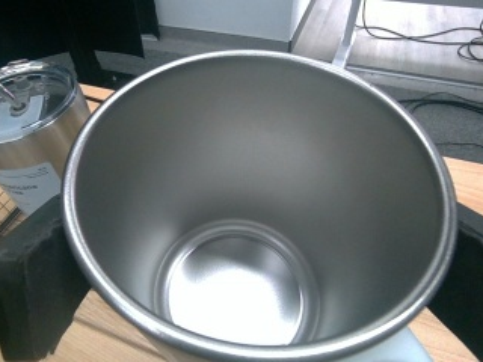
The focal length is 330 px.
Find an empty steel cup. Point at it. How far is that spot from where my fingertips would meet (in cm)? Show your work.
Where the fingertips would meet: pixel (242, 199), depth ≈ 11.2 cm
Empty steel cup: pixel (260, 204), depth ≈ 12.2 cm
Forward = object depth - fingertip depth = 12.2 - 11.2 = 1.0 cm
Right of the fingertips ≈ 0.7 cm
Down from the fingertips ≈ 0.2 cm
Distance = √(forward² + right² + down²) = √(1.0² + 0.7² + 0.2²) = 1.2 cm
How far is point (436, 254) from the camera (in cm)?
6.3
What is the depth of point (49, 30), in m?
1.31
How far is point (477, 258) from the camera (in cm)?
6.6
